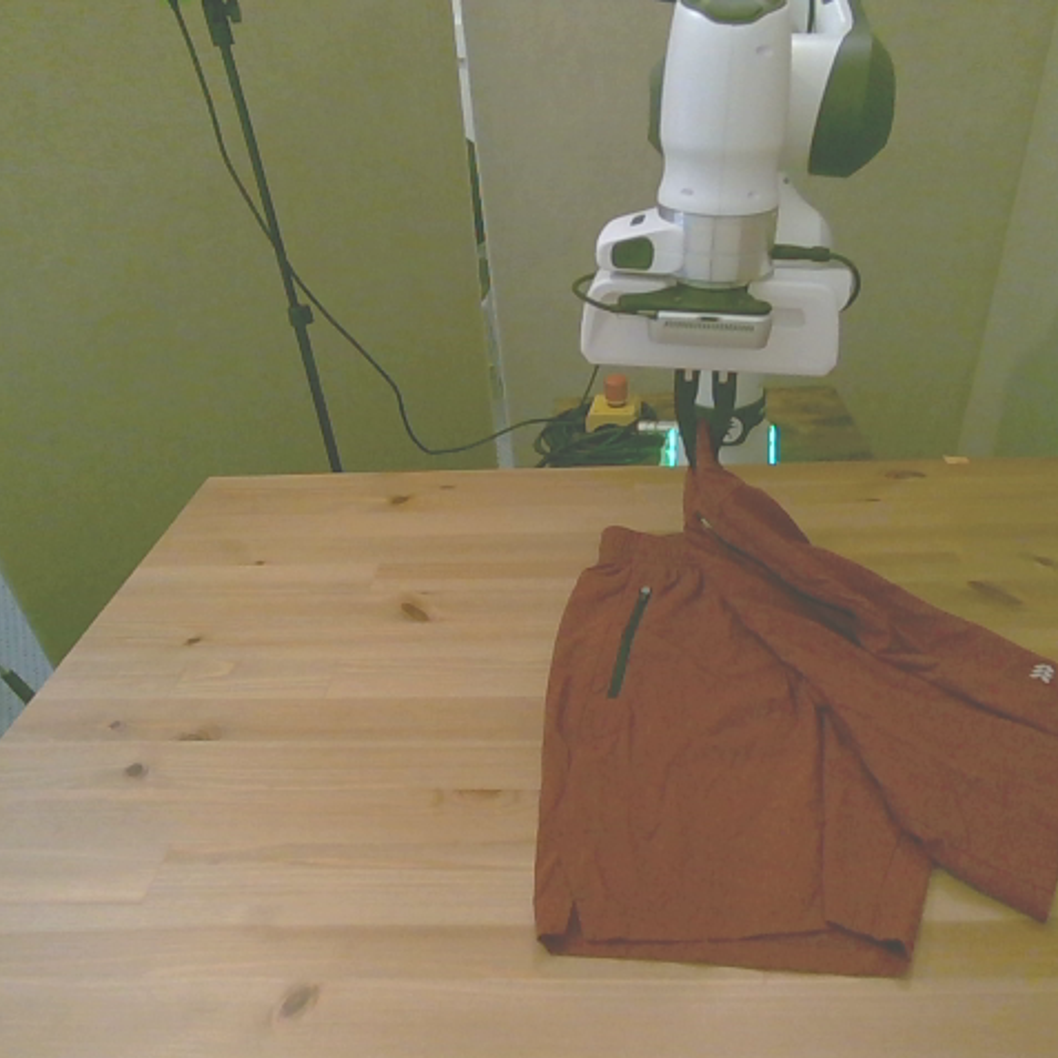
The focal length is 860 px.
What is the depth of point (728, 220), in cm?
58.7
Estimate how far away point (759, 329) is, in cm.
65.3
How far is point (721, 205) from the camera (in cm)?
58.2
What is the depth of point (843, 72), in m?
0.608
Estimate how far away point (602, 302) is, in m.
0.655
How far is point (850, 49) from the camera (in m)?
0.611
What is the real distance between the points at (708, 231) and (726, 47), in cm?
11.1
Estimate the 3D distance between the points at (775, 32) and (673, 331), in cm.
20.9
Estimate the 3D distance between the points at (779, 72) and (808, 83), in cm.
7.8
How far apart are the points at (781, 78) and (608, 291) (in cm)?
18.2
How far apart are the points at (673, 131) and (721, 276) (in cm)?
10.0
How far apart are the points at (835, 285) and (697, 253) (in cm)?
11.4
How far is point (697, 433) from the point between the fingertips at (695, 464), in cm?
3.8
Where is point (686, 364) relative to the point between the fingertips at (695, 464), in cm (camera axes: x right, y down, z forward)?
-1.5, -7.3, -6.9
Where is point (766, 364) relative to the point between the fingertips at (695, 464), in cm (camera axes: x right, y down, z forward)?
4.6, -7.1, -8.0
